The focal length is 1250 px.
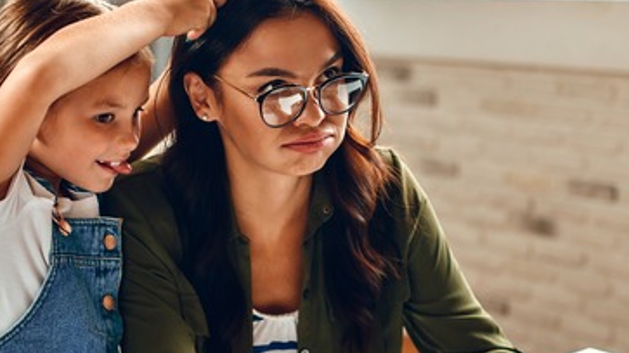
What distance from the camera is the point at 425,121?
3996mm

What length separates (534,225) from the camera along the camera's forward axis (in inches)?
147

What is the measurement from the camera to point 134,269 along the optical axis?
1482 millimetres

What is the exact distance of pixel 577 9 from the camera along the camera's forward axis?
346 centimetres

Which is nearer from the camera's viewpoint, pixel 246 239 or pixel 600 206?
pixel 246 239

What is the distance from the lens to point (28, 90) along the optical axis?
1333 mm

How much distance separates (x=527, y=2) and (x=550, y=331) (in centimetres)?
97

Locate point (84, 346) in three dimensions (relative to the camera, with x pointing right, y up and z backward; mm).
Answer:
(-266, -197, -1431)

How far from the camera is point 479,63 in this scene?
12.4ft

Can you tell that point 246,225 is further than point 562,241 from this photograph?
No

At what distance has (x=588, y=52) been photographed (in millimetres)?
3467

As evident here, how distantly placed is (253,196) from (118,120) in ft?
0.88

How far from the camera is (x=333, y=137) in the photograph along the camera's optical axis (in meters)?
1.53

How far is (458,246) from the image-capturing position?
3.97m

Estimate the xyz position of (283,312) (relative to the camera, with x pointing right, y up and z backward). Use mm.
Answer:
(-42, -182, -1666)

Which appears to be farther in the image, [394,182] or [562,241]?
[562,241]

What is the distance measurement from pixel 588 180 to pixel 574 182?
1.9 inches

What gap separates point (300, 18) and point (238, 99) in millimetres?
128

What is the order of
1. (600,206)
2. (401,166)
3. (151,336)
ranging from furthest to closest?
(600,206)
(401,166)
(151,336)

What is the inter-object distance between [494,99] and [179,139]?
222cm

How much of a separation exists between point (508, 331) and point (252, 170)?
92.8 inches

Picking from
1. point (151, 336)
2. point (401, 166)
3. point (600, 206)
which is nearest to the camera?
point (151, 336)

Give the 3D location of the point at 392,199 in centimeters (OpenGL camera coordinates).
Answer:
(11, -3, -170)
